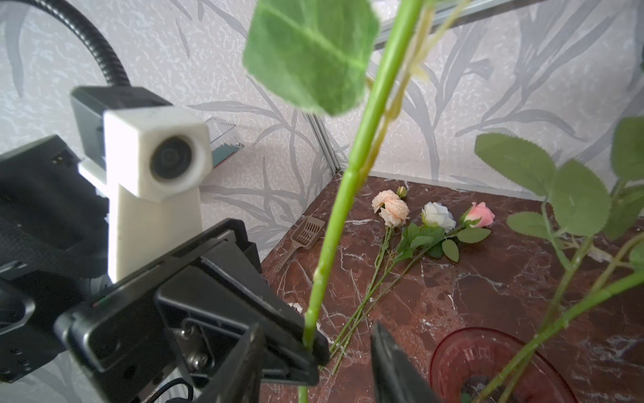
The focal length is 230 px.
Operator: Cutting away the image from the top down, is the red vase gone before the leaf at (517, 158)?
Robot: no
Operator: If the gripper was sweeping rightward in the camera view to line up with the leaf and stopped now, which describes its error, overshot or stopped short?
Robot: stopped short
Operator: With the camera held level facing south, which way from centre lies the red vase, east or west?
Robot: west
